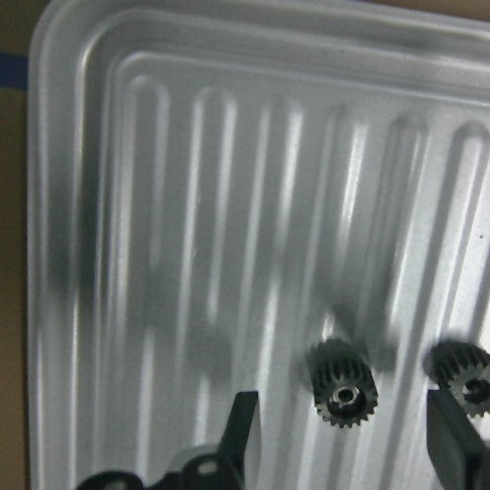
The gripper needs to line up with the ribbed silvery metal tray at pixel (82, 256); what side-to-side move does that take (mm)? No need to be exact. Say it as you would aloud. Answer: Left by eighty-five millimetres.
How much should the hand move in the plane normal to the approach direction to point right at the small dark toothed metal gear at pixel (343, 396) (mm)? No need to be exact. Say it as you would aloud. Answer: Right by one millimetre; up by five millimetres.
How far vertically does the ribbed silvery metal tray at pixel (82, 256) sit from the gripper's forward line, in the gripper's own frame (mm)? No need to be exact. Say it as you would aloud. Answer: Up by fifty-four millimetres.
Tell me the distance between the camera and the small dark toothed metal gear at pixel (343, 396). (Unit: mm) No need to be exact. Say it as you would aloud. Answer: One hundred sixty-four millimetres.
